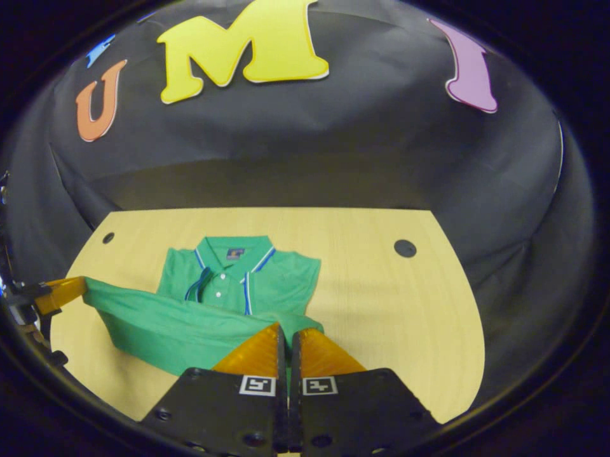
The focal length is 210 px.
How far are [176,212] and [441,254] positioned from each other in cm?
73.5

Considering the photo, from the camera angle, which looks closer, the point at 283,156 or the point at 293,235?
the point at 283,156

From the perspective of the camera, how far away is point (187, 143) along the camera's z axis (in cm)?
35.1

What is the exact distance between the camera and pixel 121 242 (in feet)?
1.37

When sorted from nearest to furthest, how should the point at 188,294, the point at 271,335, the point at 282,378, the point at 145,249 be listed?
the point at 282,378 → the point at 271,335 → the point at 188,294 → the point at 145,249

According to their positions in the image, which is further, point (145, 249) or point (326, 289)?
point (145, 249)

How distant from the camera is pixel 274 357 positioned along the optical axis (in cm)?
8.6

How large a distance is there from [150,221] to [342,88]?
63.6cm

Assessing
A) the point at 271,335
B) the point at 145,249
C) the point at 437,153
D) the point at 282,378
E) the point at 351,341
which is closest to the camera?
the point at 282,378

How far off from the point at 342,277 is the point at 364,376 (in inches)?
12.32

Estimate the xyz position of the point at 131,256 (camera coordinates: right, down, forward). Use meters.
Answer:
(-0.453, 0.079, 0.384)

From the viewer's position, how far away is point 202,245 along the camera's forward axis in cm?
41.0

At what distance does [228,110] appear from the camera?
0.30 metres

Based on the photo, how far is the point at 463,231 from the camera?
1.462ft

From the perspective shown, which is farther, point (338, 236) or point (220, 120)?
point (338, 236)

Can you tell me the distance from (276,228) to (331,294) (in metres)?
0.22

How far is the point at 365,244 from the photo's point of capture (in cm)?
43.2

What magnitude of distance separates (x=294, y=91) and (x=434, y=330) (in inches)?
20.96

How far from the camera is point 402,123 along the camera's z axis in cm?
30.1

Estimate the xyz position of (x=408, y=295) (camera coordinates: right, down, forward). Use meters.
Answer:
(0.198, 0.140, 0.326)

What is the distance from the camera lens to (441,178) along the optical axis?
38.7 cm

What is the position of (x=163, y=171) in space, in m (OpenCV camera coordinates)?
(-0.352, -0.170, 0.402)

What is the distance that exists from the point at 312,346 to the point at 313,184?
400mm
